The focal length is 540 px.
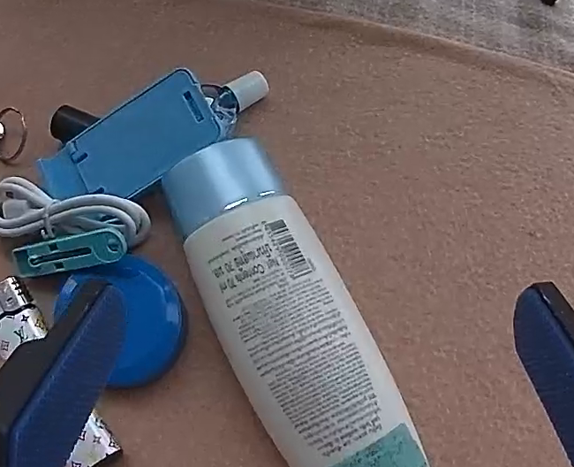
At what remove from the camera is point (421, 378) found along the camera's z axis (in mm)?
173

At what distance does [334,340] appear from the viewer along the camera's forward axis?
16.5 centimetres

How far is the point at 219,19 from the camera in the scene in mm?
244

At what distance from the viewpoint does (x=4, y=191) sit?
0.618 ft

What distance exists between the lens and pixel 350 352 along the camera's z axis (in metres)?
0.164

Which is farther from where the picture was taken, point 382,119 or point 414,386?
point 382,119

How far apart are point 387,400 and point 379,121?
0.112 metres

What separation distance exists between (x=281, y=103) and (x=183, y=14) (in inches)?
3.04

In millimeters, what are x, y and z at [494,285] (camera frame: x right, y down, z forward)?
(76, 21, 191)

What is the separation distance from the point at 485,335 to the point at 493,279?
0.072 feet

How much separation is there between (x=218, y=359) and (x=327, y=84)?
12.1 centimetres

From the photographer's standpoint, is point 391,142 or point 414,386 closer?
point 414,386

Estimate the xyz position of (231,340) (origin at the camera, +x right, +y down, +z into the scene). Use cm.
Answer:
(-1.7, 3.4, 17.0)

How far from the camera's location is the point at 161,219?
7.90 inches

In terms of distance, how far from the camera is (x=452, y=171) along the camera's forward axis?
0.208 metres

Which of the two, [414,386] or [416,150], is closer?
[414,386]

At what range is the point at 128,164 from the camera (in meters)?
0.201

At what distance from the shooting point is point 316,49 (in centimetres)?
23.5

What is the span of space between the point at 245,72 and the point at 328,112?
41 mm

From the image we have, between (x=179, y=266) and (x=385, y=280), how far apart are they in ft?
0.238

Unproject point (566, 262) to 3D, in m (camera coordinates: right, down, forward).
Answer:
(0.109, 0.015, 0.196)
